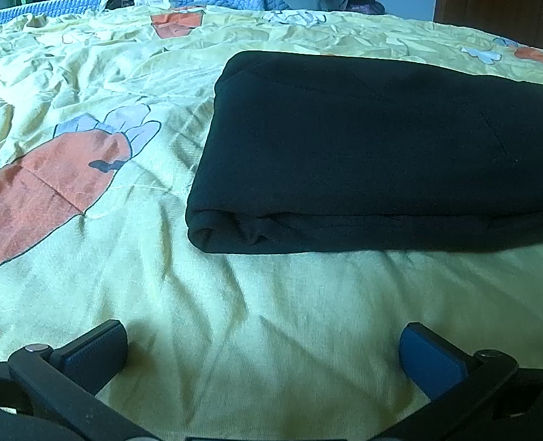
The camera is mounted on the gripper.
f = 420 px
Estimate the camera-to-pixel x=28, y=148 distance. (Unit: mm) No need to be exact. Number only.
263

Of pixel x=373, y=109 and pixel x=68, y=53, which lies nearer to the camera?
pixel x=373, y=109

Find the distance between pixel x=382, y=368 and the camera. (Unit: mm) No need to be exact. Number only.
137

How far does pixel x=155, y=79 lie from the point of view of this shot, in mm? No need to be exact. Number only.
360

